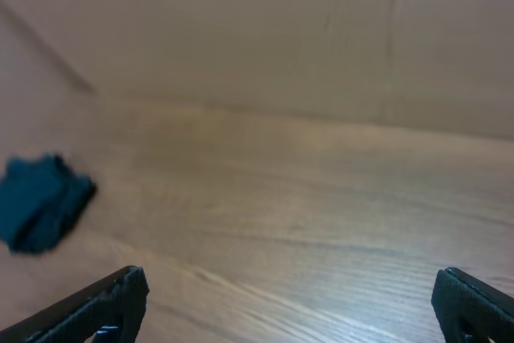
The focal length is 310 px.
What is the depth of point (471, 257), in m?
0.46
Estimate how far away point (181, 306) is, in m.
0.51
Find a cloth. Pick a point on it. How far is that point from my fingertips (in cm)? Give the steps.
Where the fingertips would meet: at (288, 283), depth: about 9.5 cm
Cloth: at (39, 196), depth: about 61.2 cm
Forward = object depth - fingertip depth = 61.2 - 9.5 = 51.7 cm
Right of the fingertips: about -50.0 cm
Down from the fingertips: about 1.9 cm
Total distance = sqrt(forward^2 + right^2 + down^2) = sqrt(51.7^2 + (-50.0)^2 + 1.9^2) = 71.9 cm
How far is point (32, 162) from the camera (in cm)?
67.8
